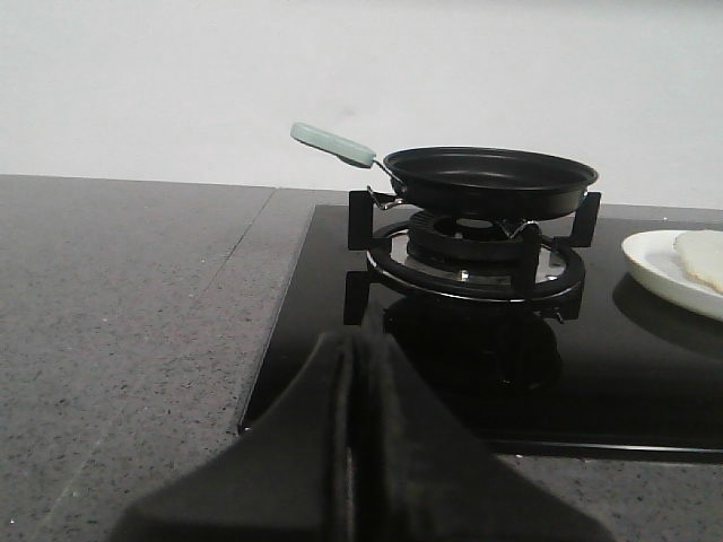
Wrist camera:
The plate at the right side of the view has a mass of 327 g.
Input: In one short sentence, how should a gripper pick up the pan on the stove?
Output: Grasp it firmly by its handle and keep it level while lifting.
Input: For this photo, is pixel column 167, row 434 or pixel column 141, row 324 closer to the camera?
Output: pixel column 167, row 434
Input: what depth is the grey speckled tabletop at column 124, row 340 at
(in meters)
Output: about 0.335 meters
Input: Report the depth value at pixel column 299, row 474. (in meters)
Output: about 0.067 meters
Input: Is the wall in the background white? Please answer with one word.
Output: Yes
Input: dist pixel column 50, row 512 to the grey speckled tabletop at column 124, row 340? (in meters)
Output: about 0.134 meters
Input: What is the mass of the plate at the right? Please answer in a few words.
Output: 327 g
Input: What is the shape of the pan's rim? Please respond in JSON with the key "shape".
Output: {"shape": "round"}
